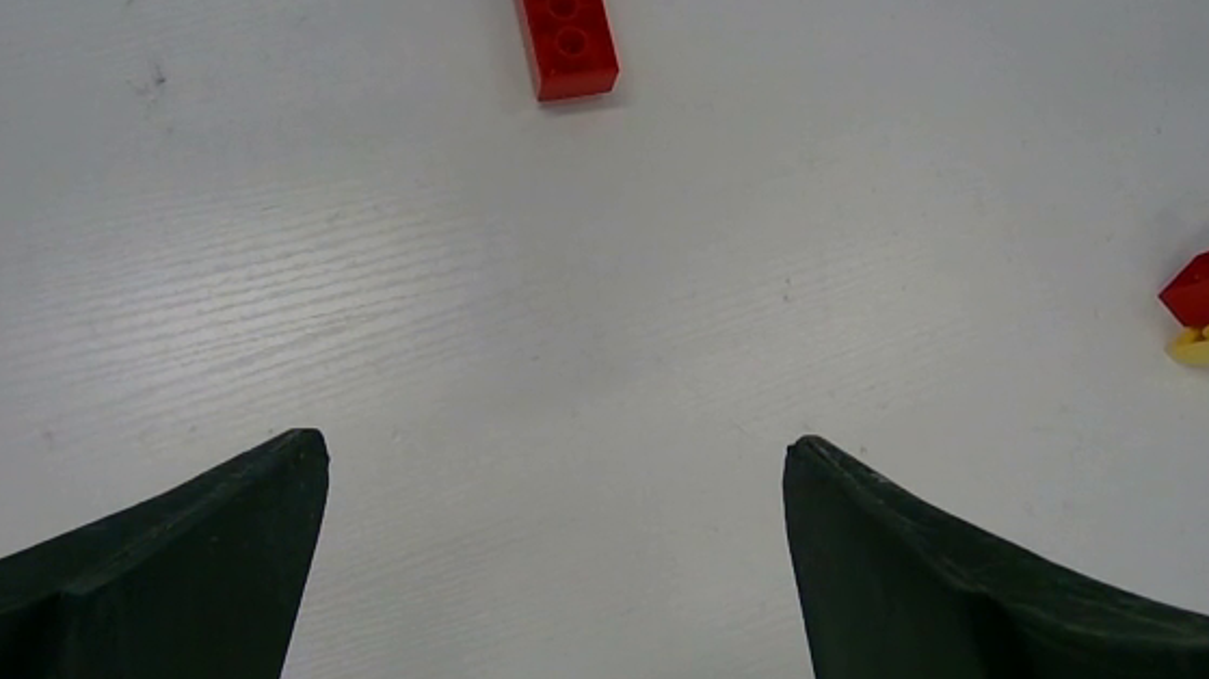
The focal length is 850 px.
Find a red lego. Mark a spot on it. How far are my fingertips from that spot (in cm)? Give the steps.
Where the fingertips would meet: at (548, 450), depth: about 14.9 cm
Red lego: at (561, 11), depth: about 33.5 cm
Forward = object depth - fingertip depth = 33.5 - 14.9 = 18.6 cm
Right of the fingertips: about -0.2 cm
Down from the fingertips: about -15.3 cm
Distance = sqrt(forward^2 + right^2 + down^2) = sqrt(18.6^2 + (-0.2)^2 + (-15.3)^2) = 24.1 cm
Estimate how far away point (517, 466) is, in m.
0.321
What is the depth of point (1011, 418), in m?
0.354
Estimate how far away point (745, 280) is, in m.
0.346
